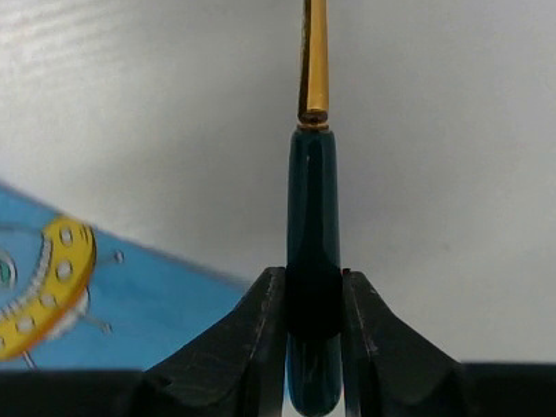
[request] How much distance separates the camera from the gold-stemmed utensil at column 314, row 187? Answer in a sentence.
[reply] The gold-stemmed utensil at column 314, row 187 appears at a camera distance of 0.132 m.
[request] Using depth, how far is pixel column 240, row 83 from pixel column 373, row 222? Answer in a sentence.
[reply] Pixel column 240, row 83 and pixel column 373, row 222 are 0.066 m apart.
[request] Quick sanity check: pixel column 211, row 121 more than 0.081 m out from the camera? (yes/no)
[reply] yes
[request] Relative to pixel column 77, row 73, how far back does pixel column 373, row 222 sit? Answer in a sentence.
[reply] The distance from the camera to pixel column 373, row 222 exceeds that to pixel column 77, row 73 by 0.033 m.
[request] how far away is pixel column 77, row 73 from the gold-stemmed utensil at column 314, row 187
Answer in a sentence.
[reply] Pixel column 77, row 73 lies at a distance from the gold-stemmed utensil at column 314, row 187 of about 0.076 m.
[request] Which of the two, pixel column 240, row 83 or pixel column 542, row 247, is further from the camera? Answer in a sentence.
[reply] Ranking pixel column 240, row 83 and pixel column 542, row 247 by depth, the farther comes out as pixel column 542, row 247.
